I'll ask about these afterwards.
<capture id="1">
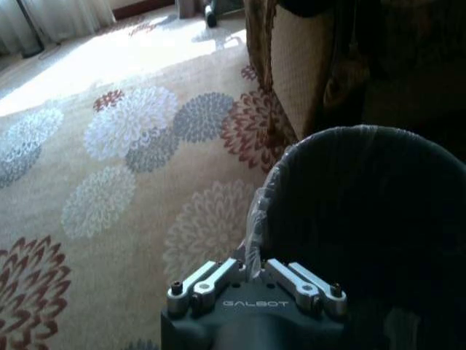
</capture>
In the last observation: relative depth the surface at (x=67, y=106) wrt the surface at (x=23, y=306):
0.7 m
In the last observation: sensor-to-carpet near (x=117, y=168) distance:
1.5 m
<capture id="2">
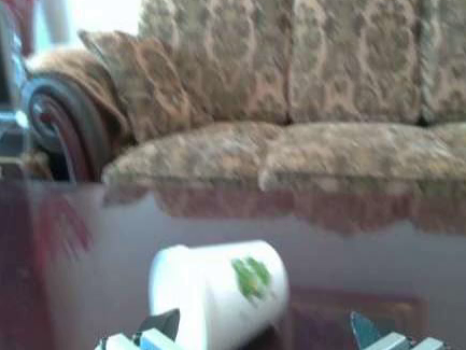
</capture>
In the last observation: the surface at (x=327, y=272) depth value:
0.4 m
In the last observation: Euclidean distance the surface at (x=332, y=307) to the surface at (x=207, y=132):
1.0 m
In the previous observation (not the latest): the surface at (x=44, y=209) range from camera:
1.3 m
